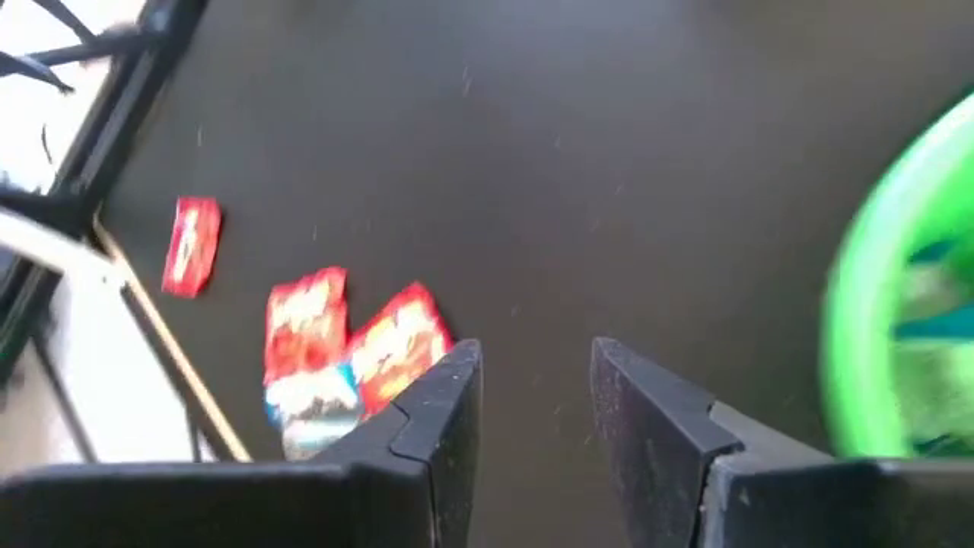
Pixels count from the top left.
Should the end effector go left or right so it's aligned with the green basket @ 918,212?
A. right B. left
A. right
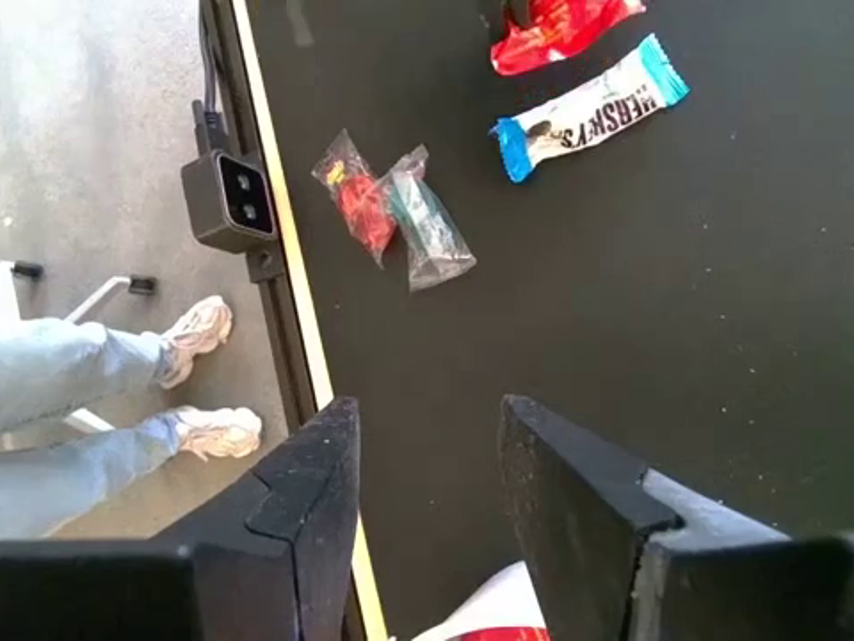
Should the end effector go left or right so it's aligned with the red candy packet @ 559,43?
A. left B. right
B. right
